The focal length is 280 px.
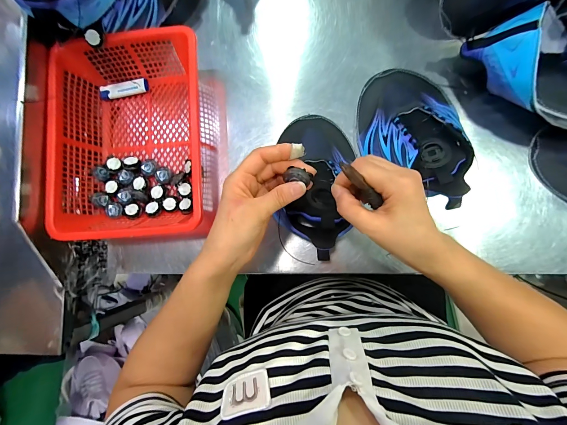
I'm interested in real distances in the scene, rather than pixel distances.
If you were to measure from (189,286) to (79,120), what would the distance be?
36.4cm

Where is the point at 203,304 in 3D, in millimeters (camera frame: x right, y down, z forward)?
(-87, 100, 302)

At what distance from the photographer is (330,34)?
46.4 centimetres

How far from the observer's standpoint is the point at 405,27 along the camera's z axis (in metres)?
0.46

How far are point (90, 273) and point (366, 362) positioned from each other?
474mm

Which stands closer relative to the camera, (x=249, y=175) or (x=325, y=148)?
(x=249, y=175)

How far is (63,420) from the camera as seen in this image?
0.72m

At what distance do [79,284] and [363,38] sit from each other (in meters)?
0.62

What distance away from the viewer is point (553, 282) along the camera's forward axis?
977 millimetres

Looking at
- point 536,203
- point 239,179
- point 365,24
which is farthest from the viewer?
point 365,24

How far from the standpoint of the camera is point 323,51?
464mm

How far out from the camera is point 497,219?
43.0 centimetres

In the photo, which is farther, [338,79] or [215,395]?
[338,79]

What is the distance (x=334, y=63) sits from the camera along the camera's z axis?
18.12 inches

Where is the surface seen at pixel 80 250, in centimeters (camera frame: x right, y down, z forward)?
(-33.6, 6.2, 46.4)

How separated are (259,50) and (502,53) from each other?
35.4 centimetres

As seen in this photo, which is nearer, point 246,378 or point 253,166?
point 246,378

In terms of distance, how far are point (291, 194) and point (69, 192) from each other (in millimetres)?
362

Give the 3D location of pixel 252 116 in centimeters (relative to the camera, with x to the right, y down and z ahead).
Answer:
(-5.3, -16.3, 47.5)

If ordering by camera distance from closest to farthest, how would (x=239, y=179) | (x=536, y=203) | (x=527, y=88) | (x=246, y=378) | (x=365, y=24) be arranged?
(x=246, y=378), (x=239, y=179), (x=527, y=88), (x=536, y=203), (x=365, y=24)

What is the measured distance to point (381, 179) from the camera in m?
0.25

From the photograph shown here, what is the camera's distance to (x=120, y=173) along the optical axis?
46.6 cm

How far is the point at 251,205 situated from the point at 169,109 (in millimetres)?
313
